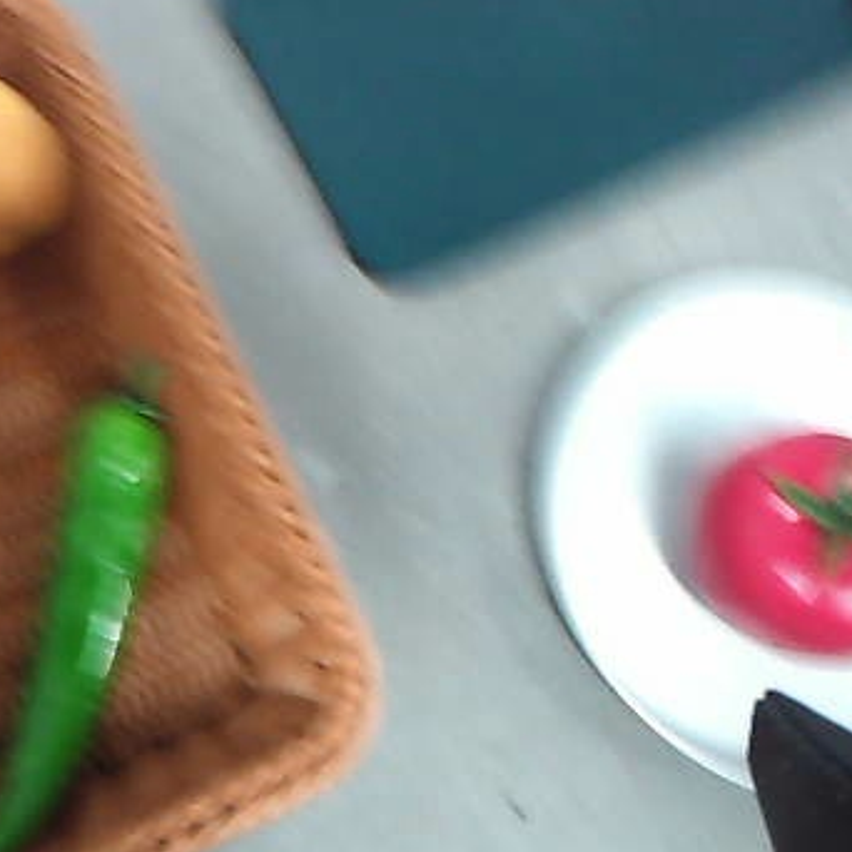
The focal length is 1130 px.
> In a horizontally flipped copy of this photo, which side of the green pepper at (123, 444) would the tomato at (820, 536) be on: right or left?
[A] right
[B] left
B
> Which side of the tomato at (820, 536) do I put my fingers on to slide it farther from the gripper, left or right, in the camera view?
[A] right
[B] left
B
